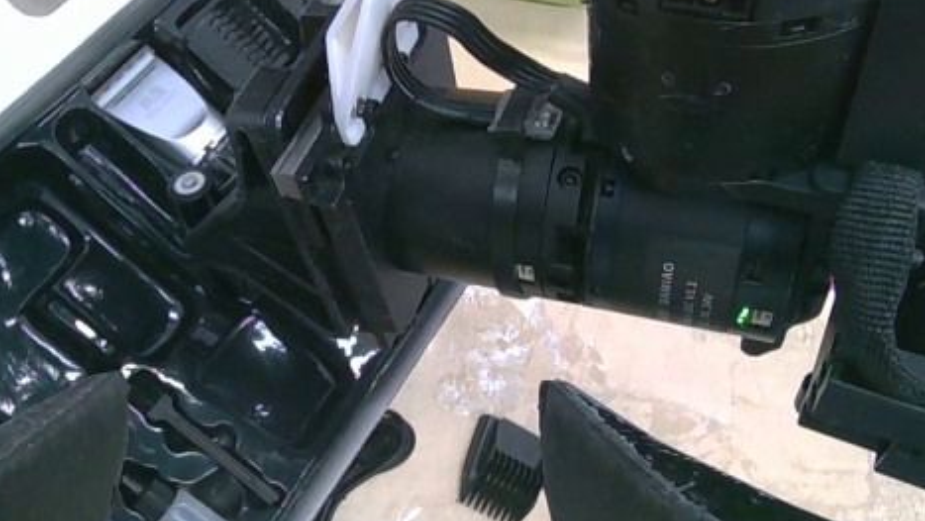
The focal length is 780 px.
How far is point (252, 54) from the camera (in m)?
0.384
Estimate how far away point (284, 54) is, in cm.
39.1
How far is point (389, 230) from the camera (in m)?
0.217
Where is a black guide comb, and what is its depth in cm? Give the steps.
Position in the image: (504, 456)
Endpoints: (484, 514), (521, 428)
Apparent span = sqrt((521 - 484)**2 + (514 - 428)**2) = 94 px
Real span ~ 5.3 cm
Depth = focal length * real span / apparent span = 780 * 5.3 / 94 = 44.0 cm
